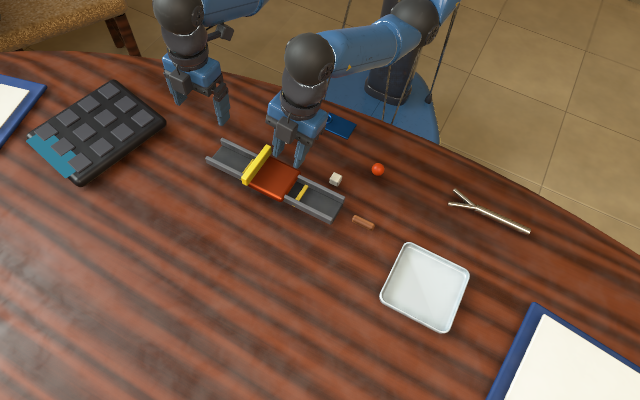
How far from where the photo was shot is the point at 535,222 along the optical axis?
879 mm

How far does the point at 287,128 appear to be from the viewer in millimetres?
735

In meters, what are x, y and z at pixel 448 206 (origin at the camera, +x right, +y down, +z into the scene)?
(0.256, 0.013, 0.887)

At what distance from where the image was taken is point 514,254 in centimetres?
84.2

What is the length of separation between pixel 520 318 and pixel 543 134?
151.1 centimetres

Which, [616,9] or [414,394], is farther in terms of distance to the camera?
[616,9]

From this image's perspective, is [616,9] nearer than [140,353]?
No

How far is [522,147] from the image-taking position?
199.3 centimetres

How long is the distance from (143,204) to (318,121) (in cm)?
37.9

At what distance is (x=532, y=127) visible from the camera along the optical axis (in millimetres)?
2054

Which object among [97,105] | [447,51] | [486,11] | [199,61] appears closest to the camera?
[199,61]

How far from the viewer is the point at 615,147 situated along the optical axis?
2.02 metres

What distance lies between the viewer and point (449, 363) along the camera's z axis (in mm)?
736

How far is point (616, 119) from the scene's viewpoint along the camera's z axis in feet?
6.91

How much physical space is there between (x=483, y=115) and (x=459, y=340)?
61.16 inches

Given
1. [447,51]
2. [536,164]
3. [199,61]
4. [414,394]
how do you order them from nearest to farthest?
1. [414,394]
2. [199,61]
3. [536,164]
4. [447,51]

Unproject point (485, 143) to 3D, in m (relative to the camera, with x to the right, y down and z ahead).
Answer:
(0.740, -0.253, 1.993)

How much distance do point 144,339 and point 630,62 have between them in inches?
104.03

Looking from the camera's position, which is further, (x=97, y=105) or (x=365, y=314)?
(x=97, y=105)

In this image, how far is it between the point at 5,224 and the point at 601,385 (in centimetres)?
105.8

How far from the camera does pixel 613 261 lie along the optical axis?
0.85 metres

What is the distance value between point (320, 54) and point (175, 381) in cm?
54.7

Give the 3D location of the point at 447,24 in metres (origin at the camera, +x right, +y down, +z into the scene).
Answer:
(0.682, -0.938, 2.383)
